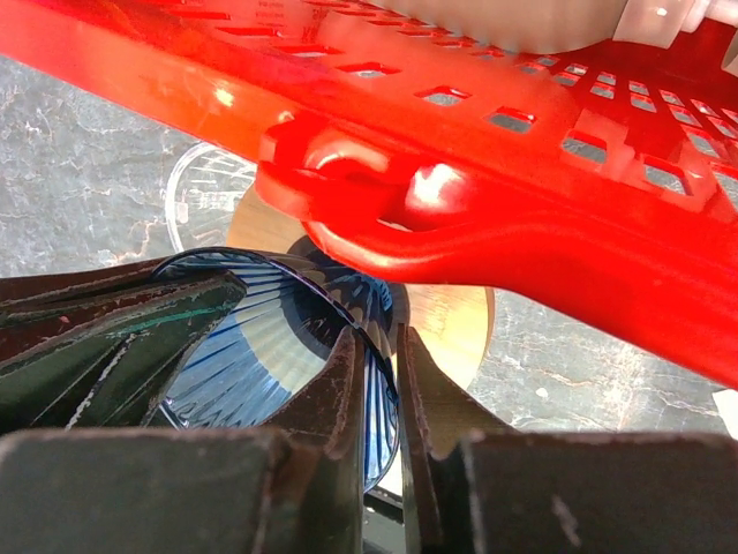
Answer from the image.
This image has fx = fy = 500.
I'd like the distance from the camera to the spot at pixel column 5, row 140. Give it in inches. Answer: 20.0 in
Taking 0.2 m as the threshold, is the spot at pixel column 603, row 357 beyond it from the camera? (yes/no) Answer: yes
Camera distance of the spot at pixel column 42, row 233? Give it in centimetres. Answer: 53.1 cm
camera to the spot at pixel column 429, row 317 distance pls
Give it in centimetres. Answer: 18.4 cm
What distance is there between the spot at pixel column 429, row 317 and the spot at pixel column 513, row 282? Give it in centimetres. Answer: 12.0 cm
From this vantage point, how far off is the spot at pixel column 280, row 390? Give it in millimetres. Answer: 199 mm
